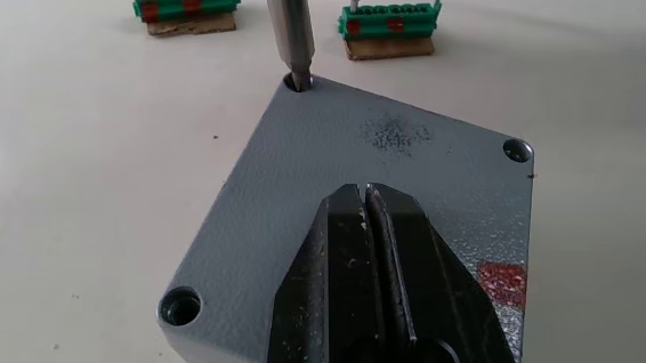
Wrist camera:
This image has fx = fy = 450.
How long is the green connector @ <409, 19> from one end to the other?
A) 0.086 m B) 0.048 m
B) 0.048 m

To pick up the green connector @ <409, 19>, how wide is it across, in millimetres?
14 mm.

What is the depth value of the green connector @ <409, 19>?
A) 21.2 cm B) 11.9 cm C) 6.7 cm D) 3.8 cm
A) 21.2 cm

